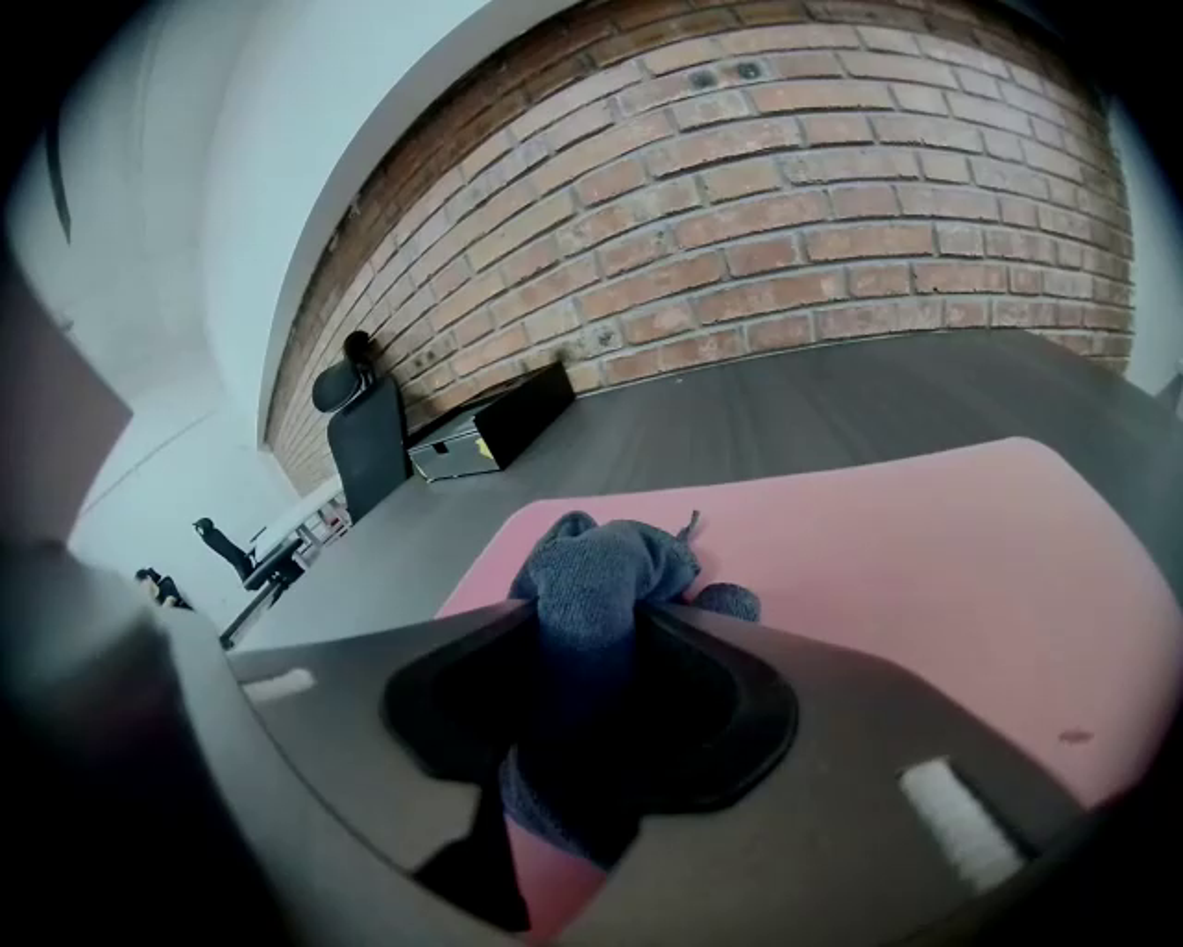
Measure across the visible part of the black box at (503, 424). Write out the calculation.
Physical size ≈ 31.2 cm
Edges: (418, 473), (571, 386)
Apparent size = √((571 − 418)² + (473 − 386)²) = 176 px
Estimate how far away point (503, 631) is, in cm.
7.0
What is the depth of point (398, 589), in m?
0.209
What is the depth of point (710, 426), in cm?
25.8
